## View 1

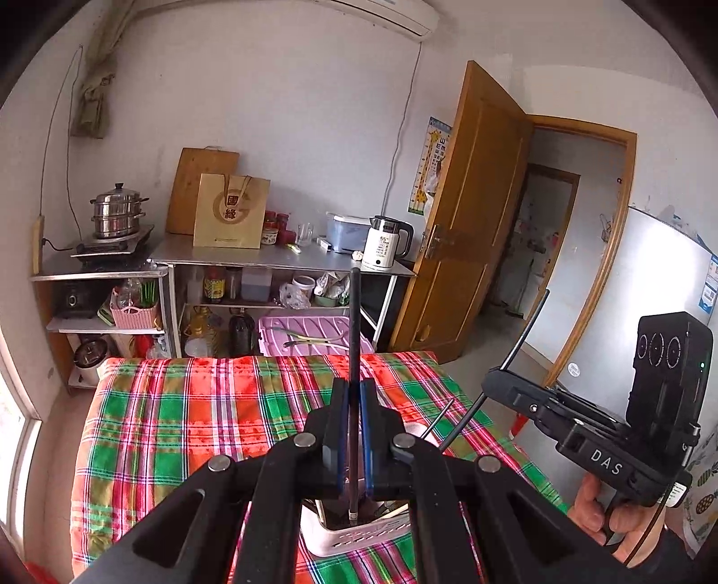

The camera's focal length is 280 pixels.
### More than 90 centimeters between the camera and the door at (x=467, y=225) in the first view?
Yep.

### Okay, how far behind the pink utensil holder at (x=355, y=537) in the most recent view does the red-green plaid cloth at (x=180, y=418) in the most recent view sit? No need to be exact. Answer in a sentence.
The red-green plaid cloth at (x=180, y=418) in the most recent view is farther by 13 centimeters.

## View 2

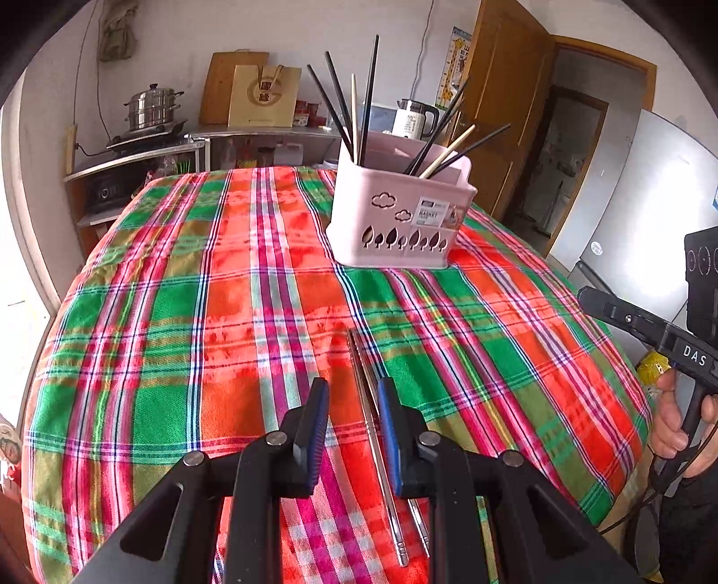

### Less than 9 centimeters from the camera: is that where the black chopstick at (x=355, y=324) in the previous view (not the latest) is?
Nope.

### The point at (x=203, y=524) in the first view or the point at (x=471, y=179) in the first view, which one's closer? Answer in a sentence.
I'd say the point at (x=203, y=524) in the first view.

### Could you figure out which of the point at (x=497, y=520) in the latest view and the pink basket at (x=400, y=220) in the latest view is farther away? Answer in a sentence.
The pink basket at (x=400, y=220) in the latest view is further.

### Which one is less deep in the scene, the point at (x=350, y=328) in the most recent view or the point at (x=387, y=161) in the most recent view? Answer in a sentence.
The point at (x=350, y=328) in the most recent view is closest.

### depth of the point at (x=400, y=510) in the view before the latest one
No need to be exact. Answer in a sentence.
That's 21 centimeters.

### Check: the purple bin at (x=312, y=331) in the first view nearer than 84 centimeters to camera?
Nope.

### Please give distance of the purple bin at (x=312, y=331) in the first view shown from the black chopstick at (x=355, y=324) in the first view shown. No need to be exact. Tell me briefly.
132 centimeters

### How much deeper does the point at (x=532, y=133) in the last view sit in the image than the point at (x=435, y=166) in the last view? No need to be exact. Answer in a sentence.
Depth difference is 108 centimeters.

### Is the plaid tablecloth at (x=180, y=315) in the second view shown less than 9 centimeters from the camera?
Nope.

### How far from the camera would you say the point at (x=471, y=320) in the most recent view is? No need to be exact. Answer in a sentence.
It's 27 centimeters away.

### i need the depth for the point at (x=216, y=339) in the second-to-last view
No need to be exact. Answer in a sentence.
It's roughly 138 centimeters from the lens.

